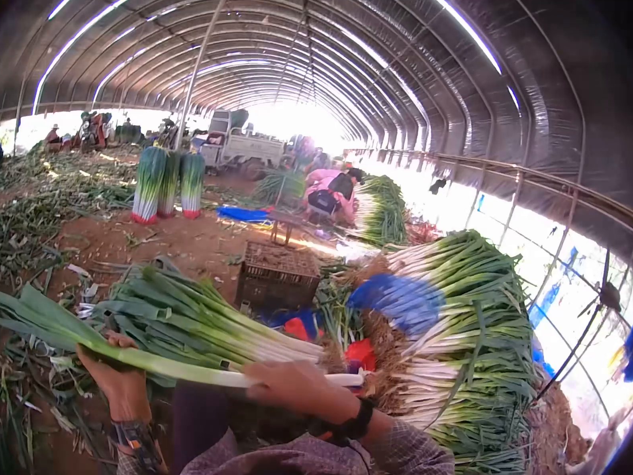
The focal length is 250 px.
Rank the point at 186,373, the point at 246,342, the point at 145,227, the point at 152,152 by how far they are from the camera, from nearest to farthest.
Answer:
1. the point at 186,373
2. the point at 246,342
3. the point at 152,152
4. the point at 145,227

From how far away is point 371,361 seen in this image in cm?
104.6

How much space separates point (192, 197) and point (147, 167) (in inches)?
24.81

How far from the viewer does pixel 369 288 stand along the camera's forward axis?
1.325 meters

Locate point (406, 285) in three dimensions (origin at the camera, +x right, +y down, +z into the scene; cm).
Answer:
(44.9, 23.1, 113.9)

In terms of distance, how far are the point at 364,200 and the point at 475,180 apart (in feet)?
7.223

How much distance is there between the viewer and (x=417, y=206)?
541.1cm

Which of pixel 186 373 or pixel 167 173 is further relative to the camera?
pixel 167 173

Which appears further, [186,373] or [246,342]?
[246,342]

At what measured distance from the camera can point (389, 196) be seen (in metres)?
3.535

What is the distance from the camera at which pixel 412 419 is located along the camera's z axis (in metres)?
0.832

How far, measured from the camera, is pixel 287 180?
316.2cm

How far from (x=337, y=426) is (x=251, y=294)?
1235 mm

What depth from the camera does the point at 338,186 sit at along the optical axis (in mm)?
2848

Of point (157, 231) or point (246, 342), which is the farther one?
point (157, 231)

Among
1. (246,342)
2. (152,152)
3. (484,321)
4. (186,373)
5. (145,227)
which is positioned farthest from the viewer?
(145,227)

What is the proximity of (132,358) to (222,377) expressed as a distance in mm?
139

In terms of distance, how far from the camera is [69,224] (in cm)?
109.7

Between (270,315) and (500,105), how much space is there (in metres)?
4.193

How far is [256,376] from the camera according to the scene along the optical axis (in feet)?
1.004

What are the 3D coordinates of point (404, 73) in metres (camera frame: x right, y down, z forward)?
(2.093, -3.830, 4.490)

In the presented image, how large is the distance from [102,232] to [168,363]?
1727mm

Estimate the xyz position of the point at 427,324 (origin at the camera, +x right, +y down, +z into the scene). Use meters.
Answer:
(0.505, 0.385, 0.974)
